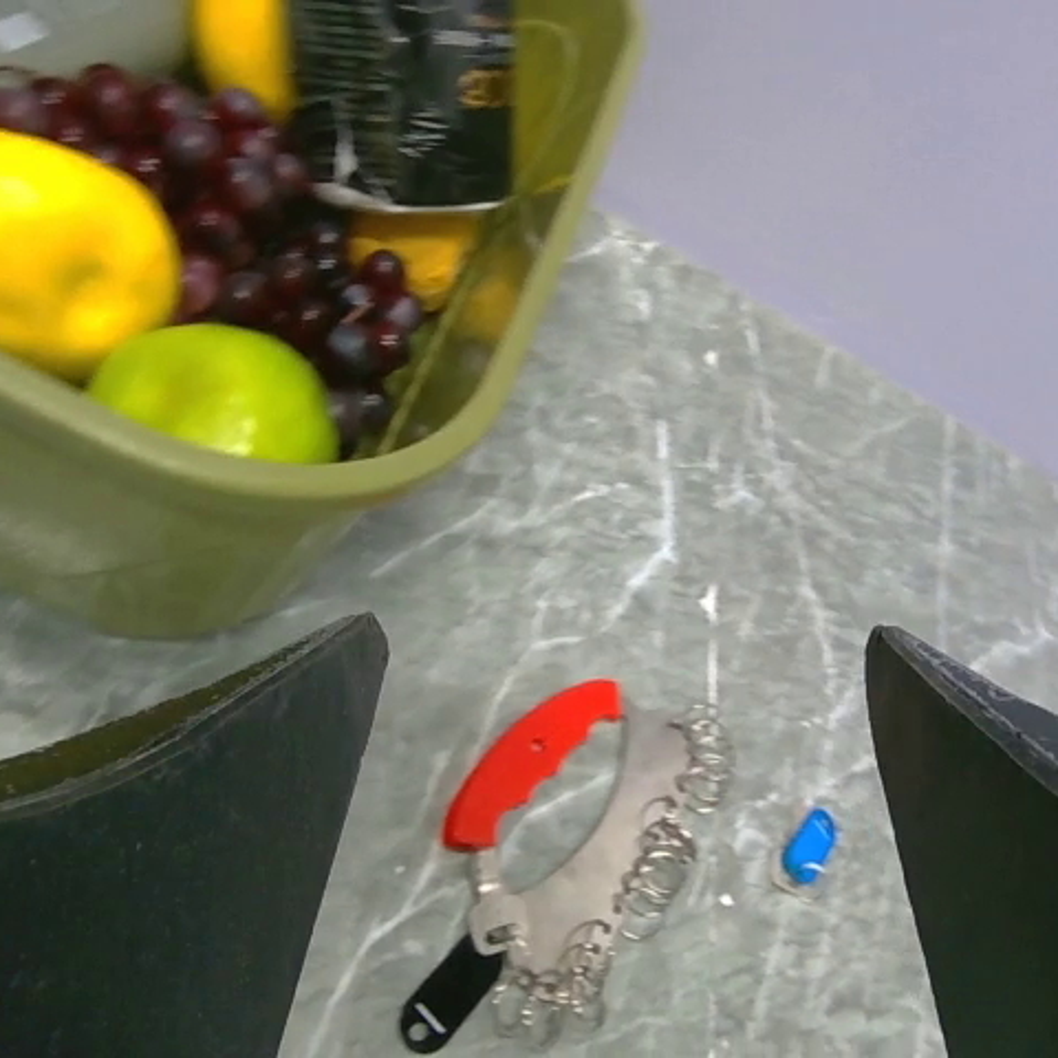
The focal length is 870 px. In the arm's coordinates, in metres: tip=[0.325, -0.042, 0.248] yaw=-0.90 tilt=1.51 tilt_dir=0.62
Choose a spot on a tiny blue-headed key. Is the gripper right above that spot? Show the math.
Tiny blue-headed key: at (812, 847)
Spot straight below the gripper: (262, 888)
Error right in the image ≈ 0.269 m
Error up in the image ≈ 0.057 m
Image right, in the arm's axes = (cos(yaw), sin(yaw)) = (cos(-0.90), sin(-0.90)) = (0.622, -0.783)
Image up, in the arm's axes = (-sin(yaw), cos(yaw)) = (0.783, 0.622)
Move = error right · image right + error up · image up = 0.269 · (0.622, -0.783) + 0.057 · (0.783, 0.622) = (0.212, -0.175) m
Goal = tip + move = (0.325, -0.042) + (0.212, -0.175) = (0.537, -0.217) m
Length of the move = √(0.212² + (-0.175)²) = 0.275 m
Lined up (within 0.02 m)? 0.275 ≥ 0.02, so no
